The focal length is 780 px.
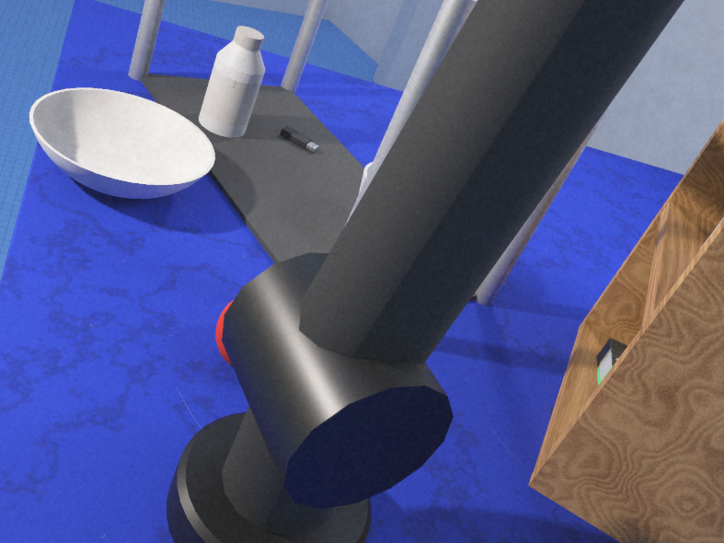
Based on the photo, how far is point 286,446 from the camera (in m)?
0.369

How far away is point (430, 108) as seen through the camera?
13.19 inches

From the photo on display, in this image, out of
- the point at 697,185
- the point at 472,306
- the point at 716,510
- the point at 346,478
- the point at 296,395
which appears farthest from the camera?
the point at 472,306

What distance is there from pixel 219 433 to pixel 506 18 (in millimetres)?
305

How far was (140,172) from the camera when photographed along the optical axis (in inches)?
29.46

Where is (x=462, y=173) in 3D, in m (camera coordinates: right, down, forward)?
(0.042, -0.041, 0.328)

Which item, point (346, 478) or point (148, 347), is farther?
point (148, 347)

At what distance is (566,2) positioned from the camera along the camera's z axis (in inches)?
11.59

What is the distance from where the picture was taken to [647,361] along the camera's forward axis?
0.530 metres

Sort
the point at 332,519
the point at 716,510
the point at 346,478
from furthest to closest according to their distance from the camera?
1. the point at 716,510
2. the point at 332,519
3. the point at 346,478

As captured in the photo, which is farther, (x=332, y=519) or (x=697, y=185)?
(x=697, y=185)

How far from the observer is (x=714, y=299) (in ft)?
1.628

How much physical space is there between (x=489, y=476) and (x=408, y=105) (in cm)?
28.6

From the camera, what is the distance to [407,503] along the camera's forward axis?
547 millimetres

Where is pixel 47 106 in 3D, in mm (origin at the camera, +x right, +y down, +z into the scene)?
(-288, -151, 716)

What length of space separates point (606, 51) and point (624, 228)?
85.7 cm

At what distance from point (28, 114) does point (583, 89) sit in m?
2.477

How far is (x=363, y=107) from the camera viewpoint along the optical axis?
110.9 centimetres

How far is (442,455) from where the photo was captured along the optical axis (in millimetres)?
599

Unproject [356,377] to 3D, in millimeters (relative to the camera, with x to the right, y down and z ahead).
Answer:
(-3, 50, 367)

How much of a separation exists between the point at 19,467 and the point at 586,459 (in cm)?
38.7

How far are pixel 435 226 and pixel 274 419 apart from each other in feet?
0.408

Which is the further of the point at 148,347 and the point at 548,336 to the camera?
the point at 548,336
